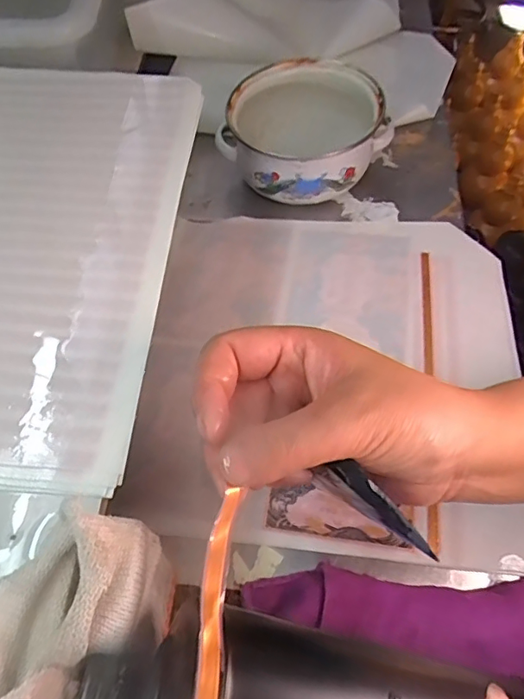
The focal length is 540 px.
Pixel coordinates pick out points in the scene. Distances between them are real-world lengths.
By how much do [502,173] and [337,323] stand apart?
897 mm

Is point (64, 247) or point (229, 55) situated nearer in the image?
point (64, 247)

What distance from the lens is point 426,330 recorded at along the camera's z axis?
0.432 m

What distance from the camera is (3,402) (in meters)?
0.250

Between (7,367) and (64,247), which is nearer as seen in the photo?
(7,367)

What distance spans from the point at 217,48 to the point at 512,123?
87.5cm

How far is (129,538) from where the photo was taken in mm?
200

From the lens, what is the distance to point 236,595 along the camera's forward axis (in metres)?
0.299

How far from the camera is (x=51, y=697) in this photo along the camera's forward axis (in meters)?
0.173

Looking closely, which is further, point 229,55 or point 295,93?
point 229,55

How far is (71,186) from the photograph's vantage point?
1.089 ft

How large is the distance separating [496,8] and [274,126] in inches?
70.06

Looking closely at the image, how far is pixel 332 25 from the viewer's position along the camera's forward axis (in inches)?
25.99

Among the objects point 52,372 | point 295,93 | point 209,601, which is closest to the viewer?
point 209,601

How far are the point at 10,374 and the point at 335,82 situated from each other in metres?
0.417

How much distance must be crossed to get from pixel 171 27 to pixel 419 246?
0.343 metres

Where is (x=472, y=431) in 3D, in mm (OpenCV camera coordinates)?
(86, 34, 224)

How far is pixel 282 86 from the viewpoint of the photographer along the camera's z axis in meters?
0.518

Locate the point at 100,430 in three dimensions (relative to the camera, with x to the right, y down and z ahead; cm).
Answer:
(-7.5, 3.8, 24.5)

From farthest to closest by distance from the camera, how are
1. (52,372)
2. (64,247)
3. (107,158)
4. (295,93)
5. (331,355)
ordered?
1. (295,93)
2. (107,158)
3. (64,247)
4. (52,372)
5. (331,355)

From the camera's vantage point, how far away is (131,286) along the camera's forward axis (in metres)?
0.290

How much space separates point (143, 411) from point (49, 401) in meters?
0.150

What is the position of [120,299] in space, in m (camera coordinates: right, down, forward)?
(-0.076, -0.027, 0.285)
